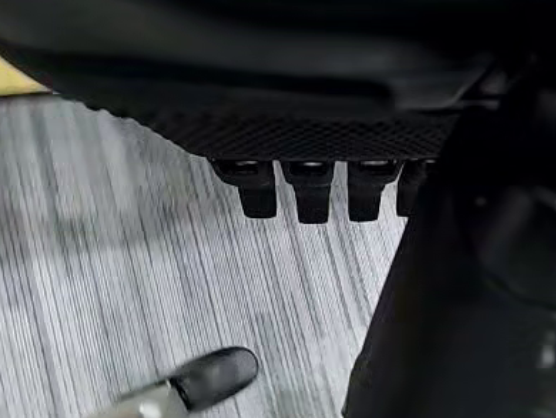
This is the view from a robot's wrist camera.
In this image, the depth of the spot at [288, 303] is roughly 63.4 centimeters.
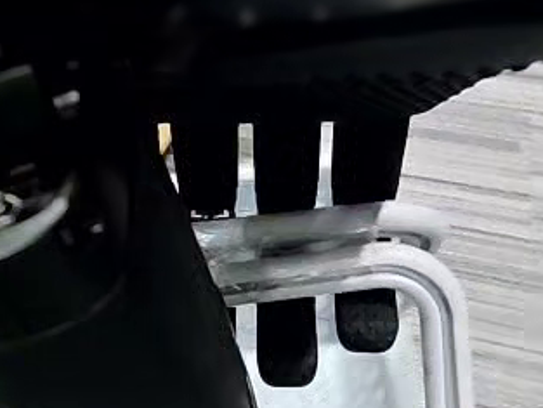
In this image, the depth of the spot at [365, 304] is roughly 11.7 centimeters.
